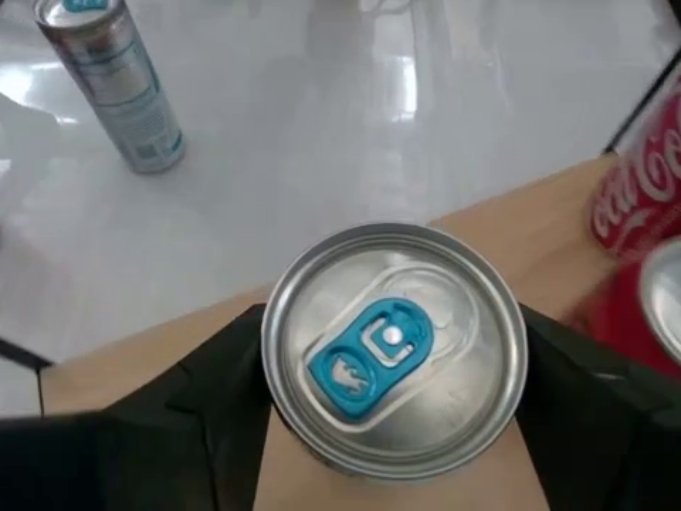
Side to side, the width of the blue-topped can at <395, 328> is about 5.0cm.
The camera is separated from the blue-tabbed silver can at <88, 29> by 27.2cm.
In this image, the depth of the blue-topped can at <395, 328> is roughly 8.9cm.
